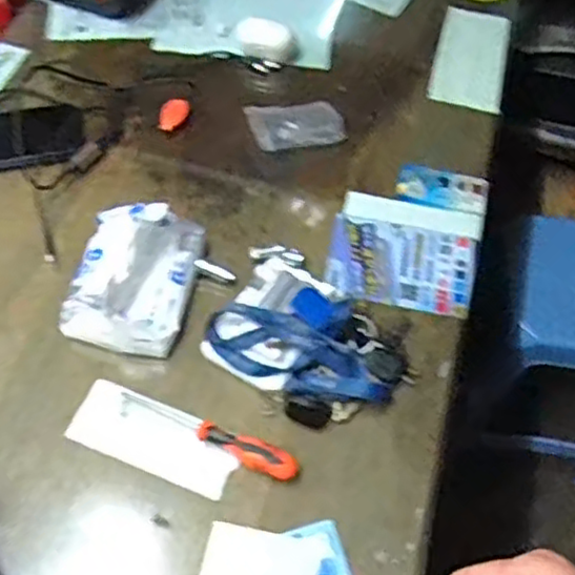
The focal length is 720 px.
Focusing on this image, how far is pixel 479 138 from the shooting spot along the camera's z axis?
0.816m

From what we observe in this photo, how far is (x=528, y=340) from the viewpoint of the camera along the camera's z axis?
43.92 inches

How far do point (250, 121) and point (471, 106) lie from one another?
0.263 m

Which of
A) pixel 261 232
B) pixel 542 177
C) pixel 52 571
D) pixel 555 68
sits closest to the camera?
pixel 52 571

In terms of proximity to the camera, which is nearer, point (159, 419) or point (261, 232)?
point (159, 419)

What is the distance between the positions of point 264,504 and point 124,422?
0.437 ft

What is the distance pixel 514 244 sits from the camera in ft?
4.565

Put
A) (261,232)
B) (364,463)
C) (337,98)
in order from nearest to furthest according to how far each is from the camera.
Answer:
(364,463) → (261,232) → (337,98)

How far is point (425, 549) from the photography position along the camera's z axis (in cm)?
55.9

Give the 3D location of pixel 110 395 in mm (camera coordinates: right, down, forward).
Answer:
(-149, 92, 612)

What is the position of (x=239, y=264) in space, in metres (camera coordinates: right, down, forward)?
(-0.046, -0.022, 0.696)

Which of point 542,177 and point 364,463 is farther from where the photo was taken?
point 542,177

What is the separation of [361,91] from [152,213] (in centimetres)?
34.8

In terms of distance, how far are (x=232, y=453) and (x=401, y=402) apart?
0.152 meters

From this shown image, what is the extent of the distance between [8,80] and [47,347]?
0.367 m

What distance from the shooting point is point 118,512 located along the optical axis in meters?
0.564

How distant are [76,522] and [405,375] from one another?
295 millimetres

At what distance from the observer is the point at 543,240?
117.5 cm

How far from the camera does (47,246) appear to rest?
693mm

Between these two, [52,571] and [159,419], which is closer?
[52,571]

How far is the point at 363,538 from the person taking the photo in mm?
564

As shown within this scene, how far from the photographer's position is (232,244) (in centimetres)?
71.0

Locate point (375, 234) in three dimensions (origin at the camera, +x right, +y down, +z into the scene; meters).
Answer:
(0.089, -0.053, 0.730)
